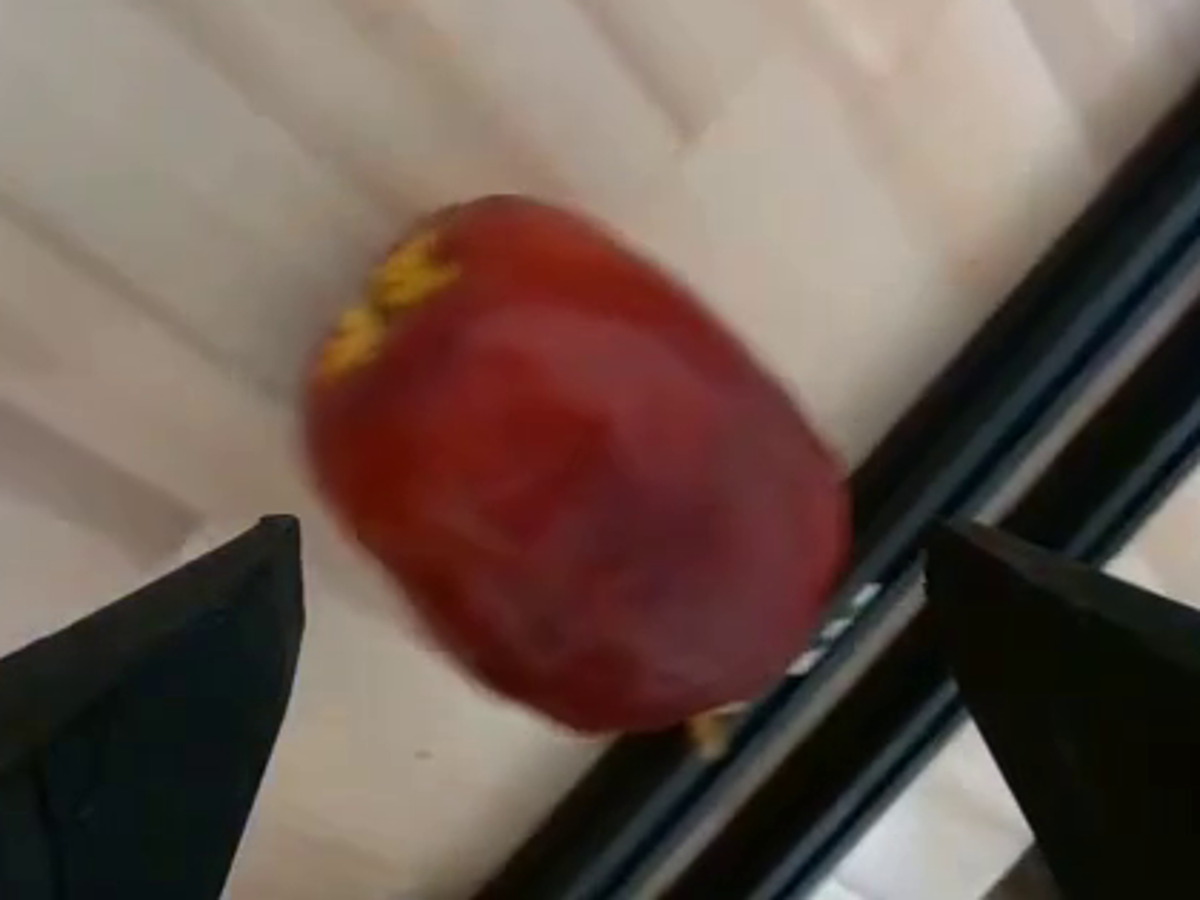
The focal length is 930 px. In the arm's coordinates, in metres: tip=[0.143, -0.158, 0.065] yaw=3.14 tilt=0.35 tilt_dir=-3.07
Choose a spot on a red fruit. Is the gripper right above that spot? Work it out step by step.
Red fruit: at (581, 547)
Where the gripper would land: (576, 486)
Error right in the image ≈ 0.000 m
Error up in the image ≈ -0.009 m
Image right, in the arm's axes = (cos(yaw), sin(yaw)) = (cos(3.14), sin(3.14)) = (-1.000, 0.002)
Image up, in the arm's axes = (-sin(yaw), cos(yaw)) = (-0.002, -1.000)
Move = error right * image right + error up * image up = 0.000 * (-1.000, 0.002) + (-0.009) * (-0.002, -1.000) = (0.000, 0.009) m
Goal = tip + move = (0.143, -0.158) + (0.000, 0.009) = (0.143, -0.149) m
Length of the move = sqrt(0.000^2 + 0.009^2) = 0.009 m
Lined up (within 0.02 m)? 0.009 < 0.02, so yes
